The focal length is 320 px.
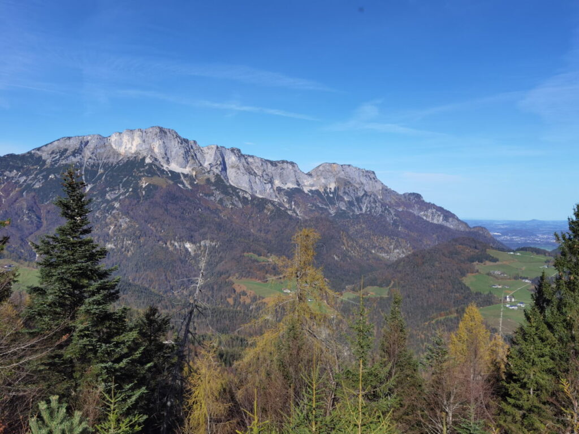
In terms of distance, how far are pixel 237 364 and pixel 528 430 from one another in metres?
15.6

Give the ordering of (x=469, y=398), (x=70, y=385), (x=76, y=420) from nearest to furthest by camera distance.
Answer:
(x=76, y=420), (x=70, y=385), (x=469, y=398)

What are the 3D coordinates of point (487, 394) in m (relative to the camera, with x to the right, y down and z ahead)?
(13.23, 11.91, 21.20)

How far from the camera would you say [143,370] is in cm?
1892

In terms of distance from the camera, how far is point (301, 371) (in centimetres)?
1447

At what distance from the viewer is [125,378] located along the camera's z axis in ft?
59.4

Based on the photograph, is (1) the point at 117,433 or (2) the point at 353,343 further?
(2) the point at 353,343

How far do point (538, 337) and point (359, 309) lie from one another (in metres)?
11.7

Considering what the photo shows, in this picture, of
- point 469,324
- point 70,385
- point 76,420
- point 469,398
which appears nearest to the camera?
point 76,420

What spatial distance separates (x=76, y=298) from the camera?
18062 millimetres

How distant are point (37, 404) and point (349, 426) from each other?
14750mm

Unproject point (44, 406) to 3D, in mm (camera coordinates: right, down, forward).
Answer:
(-6050, 4668, 7816)

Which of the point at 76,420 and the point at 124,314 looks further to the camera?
the point at 124,314

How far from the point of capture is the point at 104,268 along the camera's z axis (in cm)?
1992

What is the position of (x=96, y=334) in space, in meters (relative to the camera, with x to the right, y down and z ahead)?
(-10.68, 6.49, 17.52)

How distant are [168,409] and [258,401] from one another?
5.19m

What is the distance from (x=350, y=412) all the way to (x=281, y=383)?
877cm

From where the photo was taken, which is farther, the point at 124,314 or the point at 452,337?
the point at 452,337

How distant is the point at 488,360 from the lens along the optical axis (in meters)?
34.7

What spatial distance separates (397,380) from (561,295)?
12066 millimetres

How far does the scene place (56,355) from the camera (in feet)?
54.9

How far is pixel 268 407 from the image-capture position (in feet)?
46.6

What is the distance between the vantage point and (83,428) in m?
7.09
